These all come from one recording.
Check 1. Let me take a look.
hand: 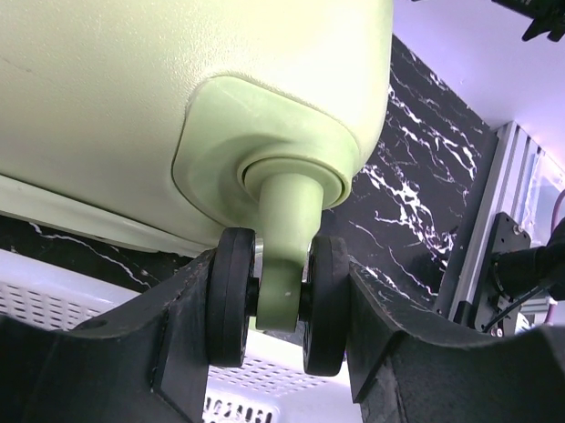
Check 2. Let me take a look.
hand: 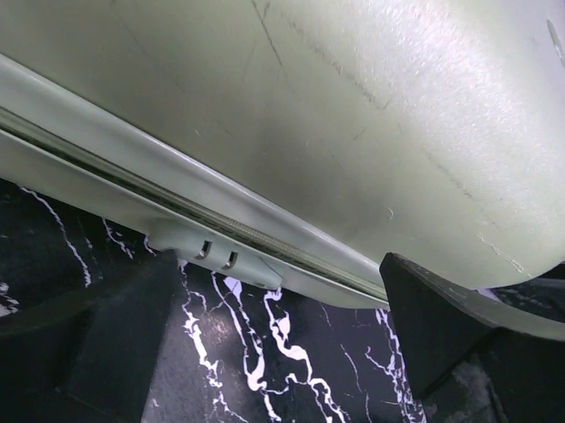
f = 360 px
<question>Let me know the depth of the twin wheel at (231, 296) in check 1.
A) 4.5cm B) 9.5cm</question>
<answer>B)</answer>
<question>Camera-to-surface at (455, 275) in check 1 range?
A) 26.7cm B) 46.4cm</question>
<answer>B)</answer>
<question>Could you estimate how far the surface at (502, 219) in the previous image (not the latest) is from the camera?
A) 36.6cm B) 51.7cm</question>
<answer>B)</answer>
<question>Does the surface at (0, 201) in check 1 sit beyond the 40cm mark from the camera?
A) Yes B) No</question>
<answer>B)</answer>
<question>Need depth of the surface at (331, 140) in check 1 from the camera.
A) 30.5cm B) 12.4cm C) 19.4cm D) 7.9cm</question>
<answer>B)</answer>
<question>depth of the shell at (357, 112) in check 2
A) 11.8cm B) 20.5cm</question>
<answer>A)</answer>
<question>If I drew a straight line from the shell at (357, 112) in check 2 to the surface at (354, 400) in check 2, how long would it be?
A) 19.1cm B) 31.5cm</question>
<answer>B)</answer>
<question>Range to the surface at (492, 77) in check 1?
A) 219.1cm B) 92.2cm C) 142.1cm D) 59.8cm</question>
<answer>D)</answer>
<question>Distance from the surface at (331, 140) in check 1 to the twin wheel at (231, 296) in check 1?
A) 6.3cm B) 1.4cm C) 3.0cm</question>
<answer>A)</answer>
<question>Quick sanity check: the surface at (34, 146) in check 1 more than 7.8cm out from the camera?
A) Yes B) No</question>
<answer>A)</answer>
